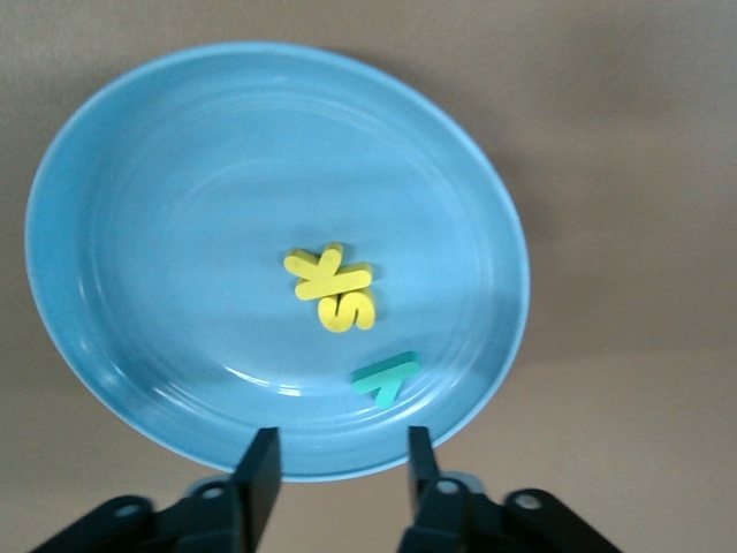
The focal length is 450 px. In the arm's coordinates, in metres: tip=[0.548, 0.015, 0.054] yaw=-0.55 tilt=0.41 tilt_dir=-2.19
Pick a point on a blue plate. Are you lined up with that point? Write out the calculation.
Blue plate: pixel (226, 156)
Going straight down, the gripper lands at: (353, 358)
Offset right in the picture ≈ -0.045 m
Offset up in the picture ≈ 0.096 m
Picture right, in the arm's axes = (cos(yaw), sin(yaw)) = (cos(-0.55), sin(-0.55)) = (0.853, -0.523)
Picture up, in the arm's axes = (-sin(yaw), cos(yaw)) = (0.523, 0.853)
Move = offset right * picture right + offset up * picture up = -0.045 * (0.853, -0.523) + 0.096 * (0.523, 0.853) = (0.012, 0.105) m
Target = tip + move = (0.548, 0.015) + (0.012, 0.105) = (0.560, 0.120) m
Distance to move = sqrt(0.012^2 + 0.105^2) = 0.106 m
Lined up (within 0.02 m)? 0.106 >= 0.02, so no
